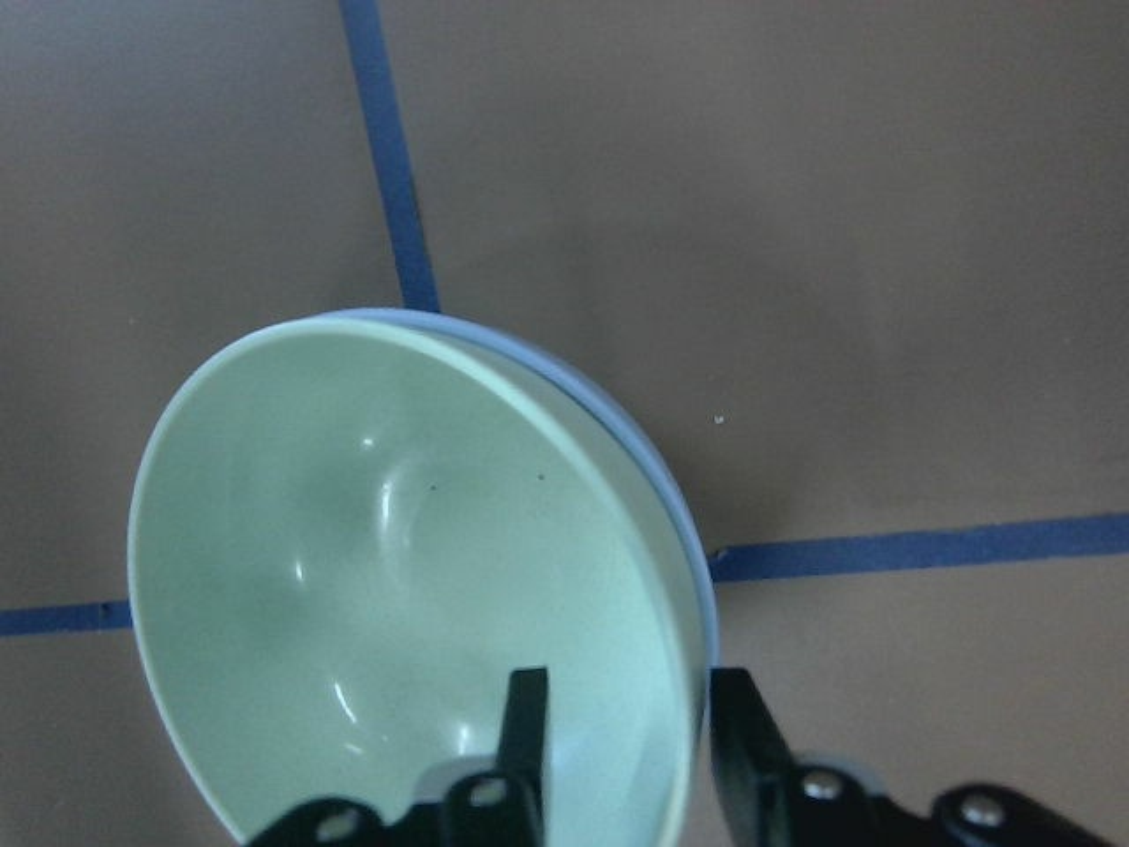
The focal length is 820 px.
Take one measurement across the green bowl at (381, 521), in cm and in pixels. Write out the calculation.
True size ≈ 12.3 cm
Edge pixels: (130, 575), (694, 587)
Apparent size = √((694 − 130)² + (587 − 575)²) = 564 px
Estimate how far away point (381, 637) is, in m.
0.22
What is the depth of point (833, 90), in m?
0.19
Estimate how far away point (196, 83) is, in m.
0.23
